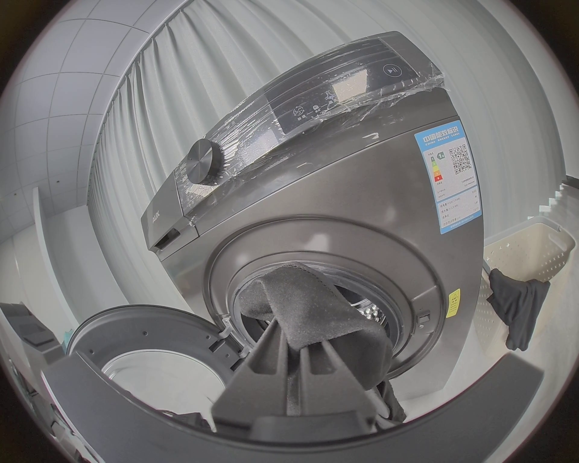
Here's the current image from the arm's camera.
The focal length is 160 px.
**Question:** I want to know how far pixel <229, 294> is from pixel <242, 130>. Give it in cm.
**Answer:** Estimated: 27.0 centimeters.

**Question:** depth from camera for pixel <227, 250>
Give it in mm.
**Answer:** About 235 millimeters.

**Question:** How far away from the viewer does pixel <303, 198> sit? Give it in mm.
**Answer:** Roughly 164 millimeters from the viewpoint.

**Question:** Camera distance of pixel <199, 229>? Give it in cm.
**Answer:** Close to 22.3 centimeters.

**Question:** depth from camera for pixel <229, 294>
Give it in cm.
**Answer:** I'd say 27.6 centimeters.

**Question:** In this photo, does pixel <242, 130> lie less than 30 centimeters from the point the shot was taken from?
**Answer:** Yes.

